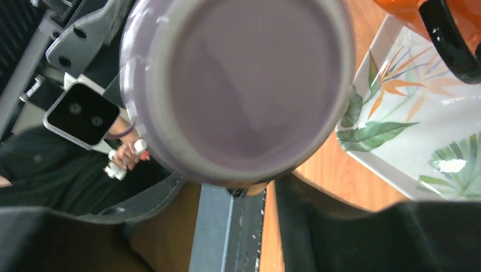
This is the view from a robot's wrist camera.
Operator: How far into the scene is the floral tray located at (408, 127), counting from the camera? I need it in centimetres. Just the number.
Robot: 21.3
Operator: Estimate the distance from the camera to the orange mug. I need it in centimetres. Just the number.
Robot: 14.4
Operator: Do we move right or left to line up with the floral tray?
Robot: right
